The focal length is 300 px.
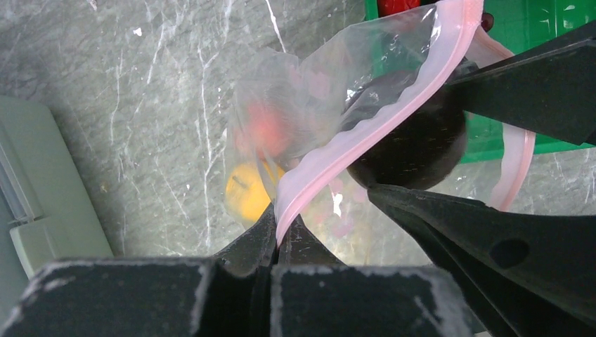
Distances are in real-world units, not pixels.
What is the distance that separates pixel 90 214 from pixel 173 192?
122 millimetres

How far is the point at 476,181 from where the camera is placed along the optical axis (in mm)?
402

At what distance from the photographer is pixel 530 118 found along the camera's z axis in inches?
5.38

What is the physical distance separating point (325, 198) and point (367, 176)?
0.28 m

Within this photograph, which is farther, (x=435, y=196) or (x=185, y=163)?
(x=185, y=163)

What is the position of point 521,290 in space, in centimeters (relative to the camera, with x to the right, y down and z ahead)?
(6.9, 3.7, 9.3)

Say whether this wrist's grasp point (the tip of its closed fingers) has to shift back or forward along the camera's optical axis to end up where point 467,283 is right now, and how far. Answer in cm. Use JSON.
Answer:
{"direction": "back", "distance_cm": 3.6}

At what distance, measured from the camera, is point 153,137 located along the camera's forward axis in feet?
1.41

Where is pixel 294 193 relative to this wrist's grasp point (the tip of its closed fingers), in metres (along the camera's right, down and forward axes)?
(0.005, -0.010, -0.046)

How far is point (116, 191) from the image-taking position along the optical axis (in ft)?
1.46

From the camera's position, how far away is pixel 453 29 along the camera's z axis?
0.11m

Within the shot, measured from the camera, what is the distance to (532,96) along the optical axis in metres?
0.13

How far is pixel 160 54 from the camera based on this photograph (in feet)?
1.35

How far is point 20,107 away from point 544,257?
51.8cm

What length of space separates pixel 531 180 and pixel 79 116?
2.076 feet

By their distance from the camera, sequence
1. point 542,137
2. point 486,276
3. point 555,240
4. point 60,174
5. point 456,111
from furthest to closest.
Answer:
point 60,174, point 542,137, point 456,111, point 486,276, point 555,240

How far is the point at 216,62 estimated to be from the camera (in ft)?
1.34

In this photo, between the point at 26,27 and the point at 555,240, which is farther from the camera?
the point at 26,27

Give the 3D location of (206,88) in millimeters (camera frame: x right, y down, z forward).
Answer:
(-124, -112, 414)

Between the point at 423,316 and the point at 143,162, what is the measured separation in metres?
0.47

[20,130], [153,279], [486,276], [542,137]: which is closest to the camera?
[153,279]

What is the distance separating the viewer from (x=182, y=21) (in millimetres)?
404

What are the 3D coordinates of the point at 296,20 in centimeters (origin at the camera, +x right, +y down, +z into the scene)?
(-0.1, -19.5, 39.2)

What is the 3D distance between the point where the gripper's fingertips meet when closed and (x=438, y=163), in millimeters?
76

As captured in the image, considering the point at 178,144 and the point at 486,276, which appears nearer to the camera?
the point at 486,276

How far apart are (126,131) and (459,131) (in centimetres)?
43.3

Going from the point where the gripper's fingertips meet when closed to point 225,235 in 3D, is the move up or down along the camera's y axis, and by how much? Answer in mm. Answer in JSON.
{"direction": "down", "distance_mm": 77}
